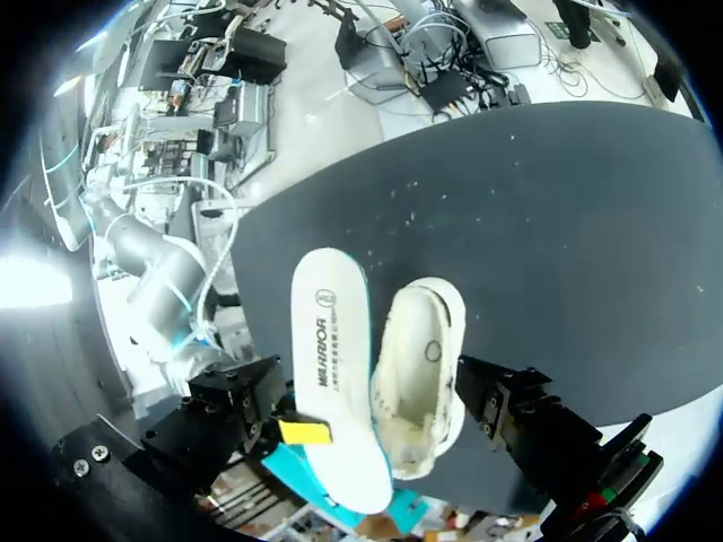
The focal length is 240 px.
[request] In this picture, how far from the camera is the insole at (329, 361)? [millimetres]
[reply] 154
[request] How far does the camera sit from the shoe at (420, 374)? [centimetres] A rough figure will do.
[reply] 28
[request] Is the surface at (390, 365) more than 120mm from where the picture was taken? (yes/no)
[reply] Yes
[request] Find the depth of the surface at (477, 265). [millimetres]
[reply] 234
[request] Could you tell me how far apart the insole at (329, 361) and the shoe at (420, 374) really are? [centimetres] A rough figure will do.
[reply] 17
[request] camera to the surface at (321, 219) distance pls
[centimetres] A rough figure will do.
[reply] 35
